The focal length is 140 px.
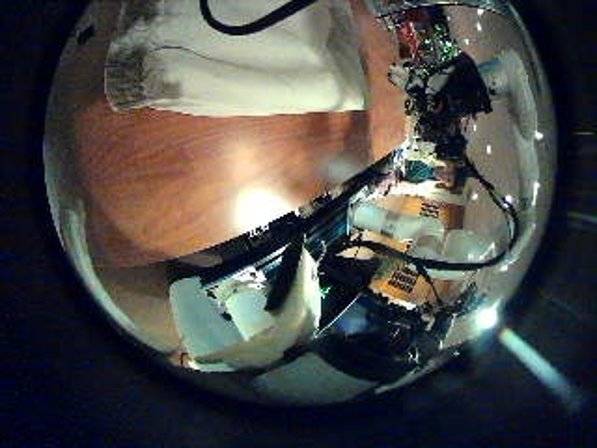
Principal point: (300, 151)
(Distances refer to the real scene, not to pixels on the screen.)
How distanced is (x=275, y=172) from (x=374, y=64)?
46.0cm

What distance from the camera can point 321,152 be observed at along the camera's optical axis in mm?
257

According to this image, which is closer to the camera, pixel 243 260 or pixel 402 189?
pixel 243 260

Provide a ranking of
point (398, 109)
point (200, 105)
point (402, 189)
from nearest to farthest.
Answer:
1. point (200, 105)
2. point (398, 109)
3. point (402, 189)

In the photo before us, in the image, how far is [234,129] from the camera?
0.156m

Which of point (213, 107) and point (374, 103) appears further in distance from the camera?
point (374, 103)

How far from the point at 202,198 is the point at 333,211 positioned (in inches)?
14.04

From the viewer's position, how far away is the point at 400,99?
608mm

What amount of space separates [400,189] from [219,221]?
1402 mm

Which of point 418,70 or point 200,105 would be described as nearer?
point 200,105

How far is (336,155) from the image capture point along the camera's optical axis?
0.946 feet

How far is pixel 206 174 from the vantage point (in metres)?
0.139

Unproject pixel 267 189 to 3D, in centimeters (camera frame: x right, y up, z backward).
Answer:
(-4.6, -5.4, -19.3)

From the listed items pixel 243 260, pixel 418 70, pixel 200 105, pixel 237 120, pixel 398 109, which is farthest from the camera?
pixel 398 109

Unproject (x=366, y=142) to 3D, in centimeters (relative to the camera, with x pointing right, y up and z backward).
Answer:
(18.5, 2.4, -37.5)

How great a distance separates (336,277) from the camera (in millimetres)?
315

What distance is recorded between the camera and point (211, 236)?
5.65 inches

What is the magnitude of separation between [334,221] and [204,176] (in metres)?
0.397

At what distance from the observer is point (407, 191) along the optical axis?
1.051m

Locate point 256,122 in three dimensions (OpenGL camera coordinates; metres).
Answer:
(-0.056, 0.037, -0.173)

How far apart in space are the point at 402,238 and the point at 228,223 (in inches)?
18.24

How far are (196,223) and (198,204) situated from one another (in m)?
0.026

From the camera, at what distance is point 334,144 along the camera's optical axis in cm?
28.0
